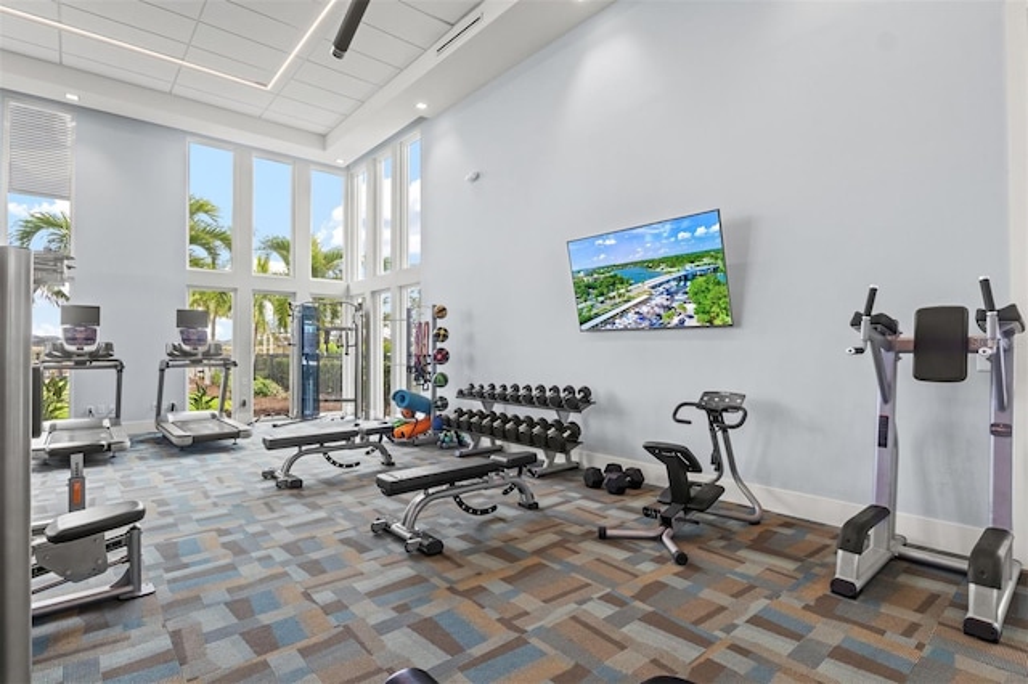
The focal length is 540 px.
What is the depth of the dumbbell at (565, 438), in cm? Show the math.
Opposite edges: (547, 436), (580, 436)
Real size ≈ 28.6 cm
Apparent size = 580 − 547 = 33 px
Distance from the camera = focal length × real size ÷ apparent size = 540 × 28.6 ÷ 33 = 468.0 cm
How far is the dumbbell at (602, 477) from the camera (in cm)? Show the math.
Opposite edges: (582, 478), (627, 478)
Real size ≈ 35.1 cm
Apparent size = 627 − 582 = 45 px
Distance from the camera = focal length × real size ÷ apparent size = 540 × 35.1 ÷ 45 = 421.2 cm
